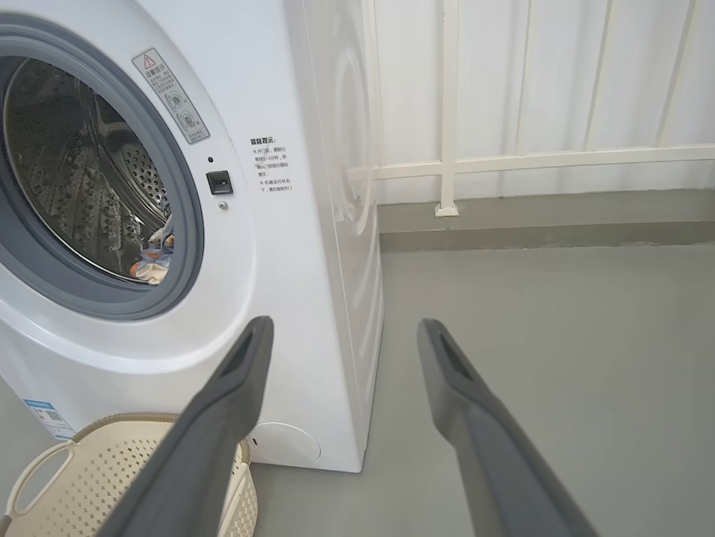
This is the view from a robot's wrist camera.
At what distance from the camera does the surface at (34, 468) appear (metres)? 0.430 metres
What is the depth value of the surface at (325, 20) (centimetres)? 32.3 centimetres
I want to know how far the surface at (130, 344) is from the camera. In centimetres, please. 47.1 centimetres
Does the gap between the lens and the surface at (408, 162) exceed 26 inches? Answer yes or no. yes
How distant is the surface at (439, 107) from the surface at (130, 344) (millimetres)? 888 millimetres
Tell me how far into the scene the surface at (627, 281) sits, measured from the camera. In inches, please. 33.9 inches
